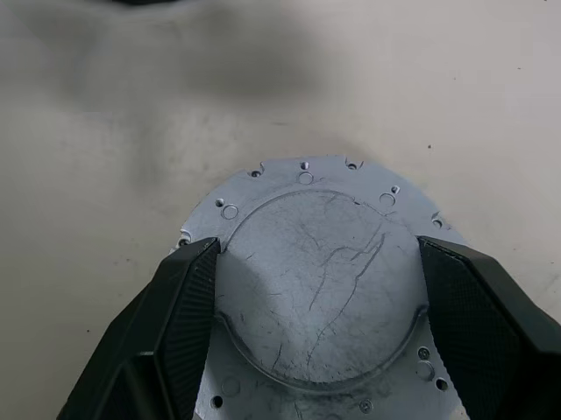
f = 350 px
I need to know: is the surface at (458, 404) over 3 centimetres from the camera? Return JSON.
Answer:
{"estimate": true}
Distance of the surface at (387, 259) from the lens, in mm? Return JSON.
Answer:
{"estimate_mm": 95}
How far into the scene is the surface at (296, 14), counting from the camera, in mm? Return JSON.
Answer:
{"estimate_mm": 182}
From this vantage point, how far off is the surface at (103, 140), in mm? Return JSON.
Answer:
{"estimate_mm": 155}
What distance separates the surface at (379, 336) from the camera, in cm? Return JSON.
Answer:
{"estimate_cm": 9}
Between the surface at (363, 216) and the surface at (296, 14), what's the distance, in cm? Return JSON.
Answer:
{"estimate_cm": 14}
